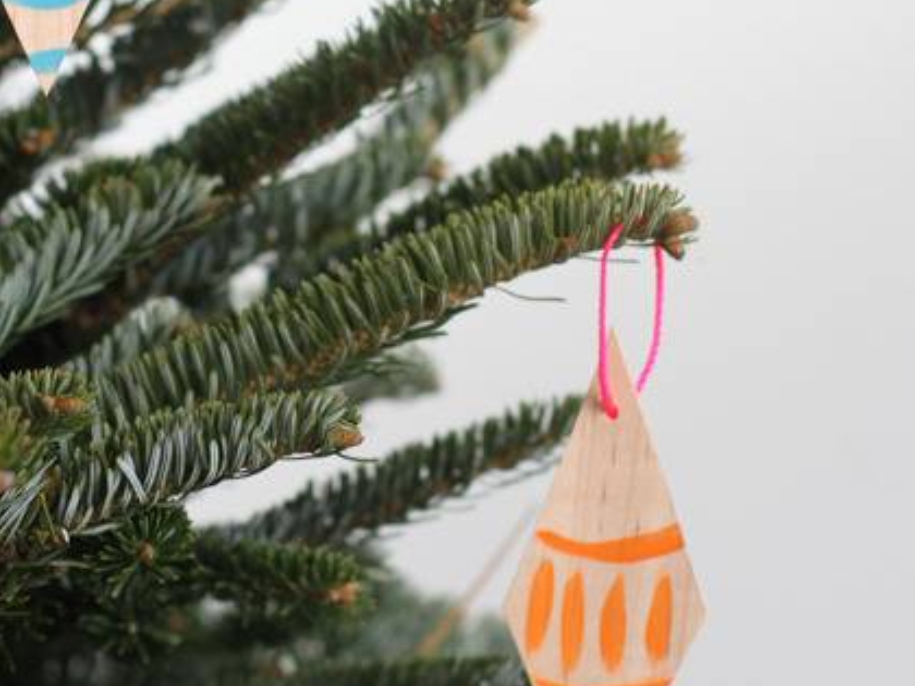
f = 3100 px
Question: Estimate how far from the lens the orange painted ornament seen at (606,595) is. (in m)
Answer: about 0.62 meters

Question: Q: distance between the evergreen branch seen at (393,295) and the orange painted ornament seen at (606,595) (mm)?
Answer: about 76 millimeters

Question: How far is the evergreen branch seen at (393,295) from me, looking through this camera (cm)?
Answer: about 61 centimeters

